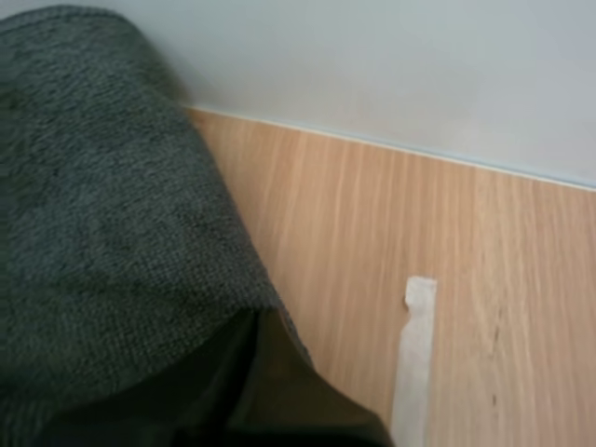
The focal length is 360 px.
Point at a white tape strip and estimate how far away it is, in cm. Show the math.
Pixel: (411, 395)
Edge pixels: (399, 361), (430, 363)
Apparent size = √((430 - 399)² + (363 - 361)²) = 31 px
True size ≈ 1.1 cm
Depth = focal length · true size / apparent size = 360 · 1.1 / 31 = 12.8 cm
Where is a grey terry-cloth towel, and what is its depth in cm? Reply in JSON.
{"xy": [131, 258], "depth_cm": 11.6}
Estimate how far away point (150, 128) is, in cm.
13.4
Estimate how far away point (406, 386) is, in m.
0.120
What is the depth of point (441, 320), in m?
0.129
